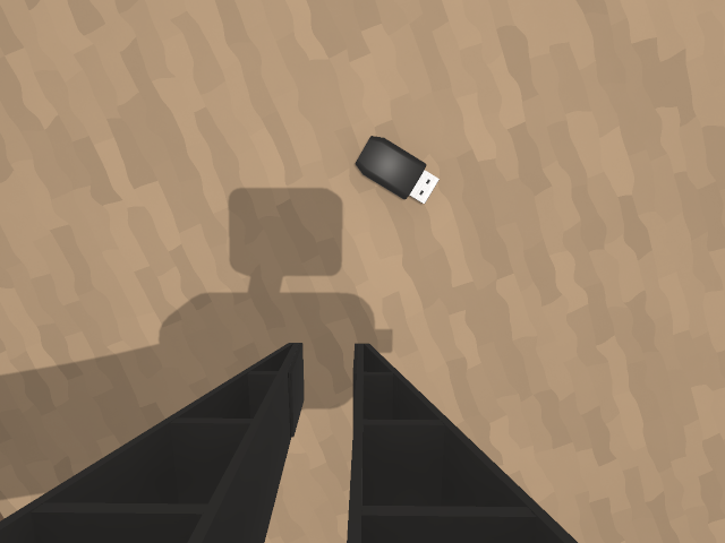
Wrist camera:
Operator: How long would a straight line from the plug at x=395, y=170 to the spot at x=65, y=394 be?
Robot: 21.1 cm
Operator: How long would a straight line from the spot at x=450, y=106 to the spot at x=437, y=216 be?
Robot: 5.4 cm
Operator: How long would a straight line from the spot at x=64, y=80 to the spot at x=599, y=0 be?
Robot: 25.8 cm
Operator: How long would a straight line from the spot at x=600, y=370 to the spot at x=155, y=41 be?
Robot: 28.2 cm
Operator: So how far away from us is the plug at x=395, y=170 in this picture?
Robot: 20.5 cm
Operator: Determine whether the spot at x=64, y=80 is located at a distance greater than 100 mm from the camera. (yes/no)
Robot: yes
